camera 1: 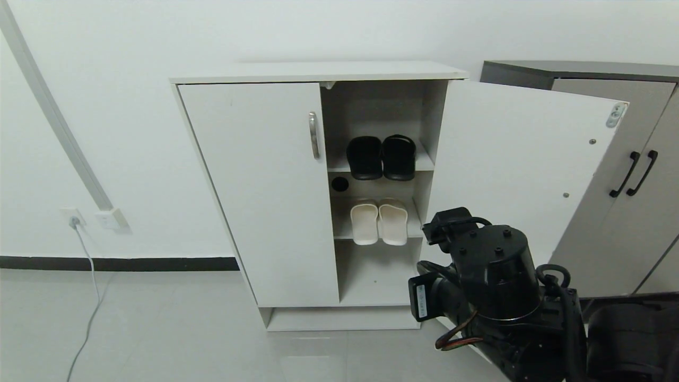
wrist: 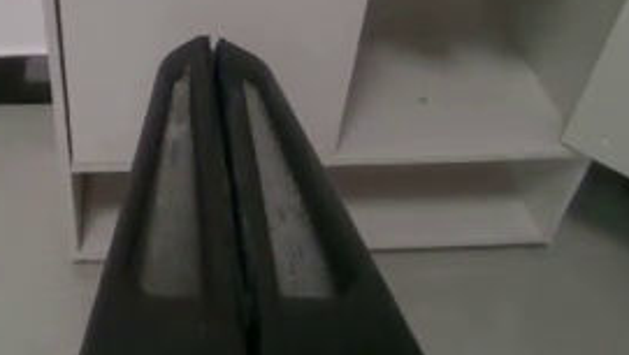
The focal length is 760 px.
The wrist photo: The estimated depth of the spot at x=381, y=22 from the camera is 32.3 in.
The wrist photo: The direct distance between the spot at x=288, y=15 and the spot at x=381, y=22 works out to 11.6 in.
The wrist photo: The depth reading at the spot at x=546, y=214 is 31.2 in.
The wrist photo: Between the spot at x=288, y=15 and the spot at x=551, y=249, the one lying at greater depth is the spot at x=551, y=249.
